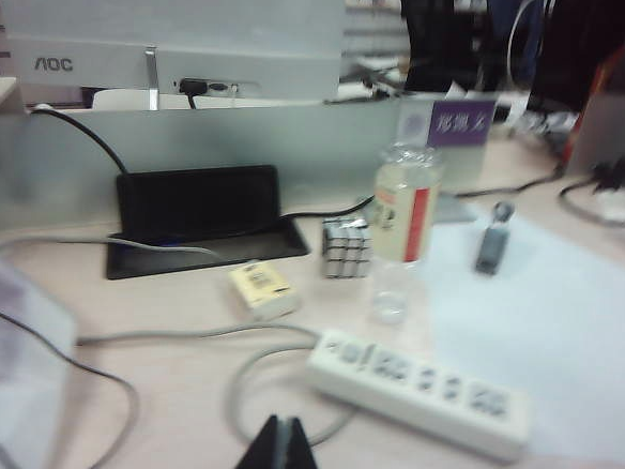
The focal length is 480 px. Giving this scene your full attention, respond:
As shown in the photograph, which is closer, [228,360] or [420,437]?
[420,437]

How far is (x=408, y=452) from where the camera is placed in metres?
0.414

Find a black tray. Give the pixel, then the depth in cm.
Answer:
[199, 224], 70.8 cm

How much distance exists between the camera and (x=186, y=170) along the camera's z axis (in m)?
0.703

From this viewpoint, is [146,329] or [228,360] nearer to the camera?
[228,360]

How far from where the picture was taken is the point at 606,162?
983 mm

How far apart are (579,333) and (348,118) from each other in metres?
0.438

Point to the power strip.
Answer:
[418,386]

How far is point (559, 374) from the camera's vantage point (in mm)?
500

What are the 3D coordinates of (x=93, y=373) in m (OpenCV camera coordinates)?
(-0.208, 0.132, 0.475)

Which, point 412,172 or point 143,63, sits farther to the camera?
point 143,63

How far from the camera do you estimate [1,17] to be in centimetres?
76.5

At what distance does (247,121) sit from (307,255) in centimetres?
21.6

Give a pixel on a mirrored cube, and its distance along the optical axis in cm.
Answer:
(346, 246), 60.7 cm

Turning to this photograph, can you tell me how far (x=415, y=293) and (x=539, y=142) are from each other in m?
0.703

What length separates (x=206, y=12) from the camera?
0.767m

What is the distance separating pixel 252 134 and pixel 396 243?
0.335 meters

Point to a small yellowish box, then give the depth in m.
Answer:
[260,289], 0.553 m

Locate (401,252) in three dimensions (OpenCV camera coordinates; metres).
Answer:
(0.091, 0.018, 0.489)

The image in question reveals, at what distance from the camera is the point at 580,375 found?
499 millimetres

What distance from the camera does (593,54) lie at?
977 mm
